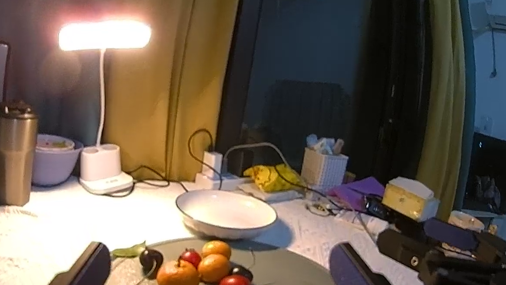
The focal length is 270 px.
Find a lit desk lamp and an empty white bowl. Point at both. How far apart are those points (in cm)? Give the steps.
Lit desk lamp: at (105, 36), depth ≈ 35.5 cm
Empty white bowl: at (226, 214), depth ≈ 48.5 cm
Difference across the image ≈ 35.1 cm
Depth difference = 48.5 − 35.5 = 13.0 cm
Straight-line distance = √(difference across the image² + depth difference²) = √(35.1² + 13.0²) = 37.4 cm
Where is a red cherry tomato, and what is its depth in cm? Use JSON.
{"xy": [234, 284], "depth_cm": 25.6}
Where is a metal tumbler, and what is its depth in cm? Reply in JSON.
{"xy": [12, 153], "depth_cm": 31.5}
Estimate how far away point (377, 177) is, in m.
1.06
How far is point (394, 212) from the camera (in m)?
0.52
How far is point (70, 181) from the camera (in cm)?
50.2
